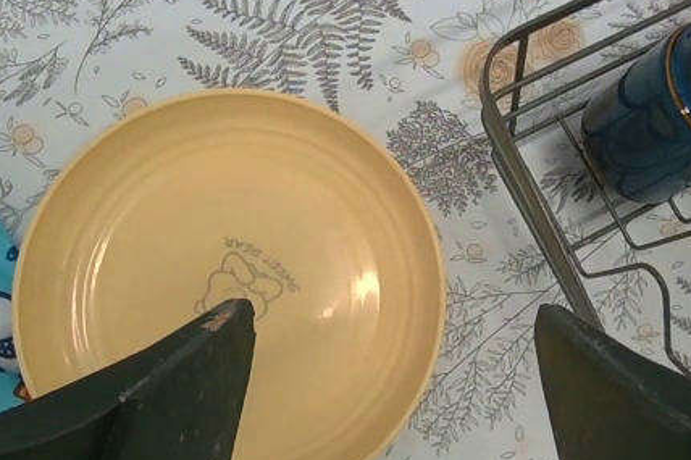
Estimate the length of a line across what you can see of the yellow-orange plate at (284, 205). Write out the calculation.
Actual span: about 19.9 cm
Opposite edges: (60, 174), (419, 404)
Apparent span = sqrt((419 - 60)^2 + (404 - 174)^2) = 426 px
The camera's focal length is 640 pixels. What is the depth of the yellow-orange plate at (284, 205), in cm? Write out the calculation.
Depth = focal length * actual span / apparent span = 640 * 19.9 / 426 = 29.9 cm
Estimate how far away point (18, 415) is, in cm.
8.2
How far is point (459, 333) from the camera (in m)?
0.326
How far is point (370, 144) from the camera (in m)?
0.308
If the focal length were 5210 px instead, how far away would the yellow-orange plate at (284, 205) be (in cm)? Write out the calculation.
Depth = focal length * actual span / apparent span = 5210 * 19.9 / 426 = 243.4 cm
